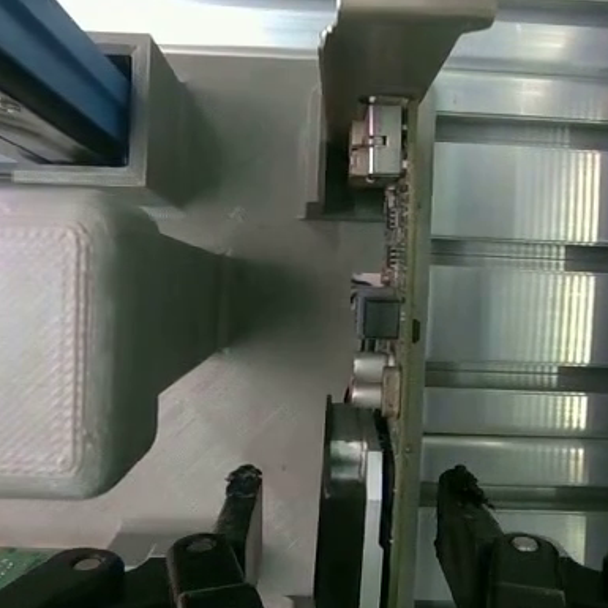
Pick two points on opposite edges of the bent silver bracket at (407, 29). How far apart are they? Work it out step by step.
Physical size ≈ 1.9 cm
Edges: (329, 29), (482, 29)
Apparent size = 482 − 329 = 153 px
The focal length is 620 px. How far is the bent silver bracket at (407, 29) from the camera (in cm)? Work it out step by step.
Depth = focal length × physical size / apparent size = 620 × 1.9 / 153 = 7.7 cm
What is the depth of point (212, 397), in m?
0.195
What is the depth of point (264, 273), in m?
0.194
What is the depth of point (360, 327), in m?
0.124
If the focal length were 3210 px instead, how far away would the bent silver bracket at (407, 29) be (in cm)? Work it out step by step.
Depth = focal length × physical size / apparent size = 3210 × 1.9 / 153 = 39.9 cm
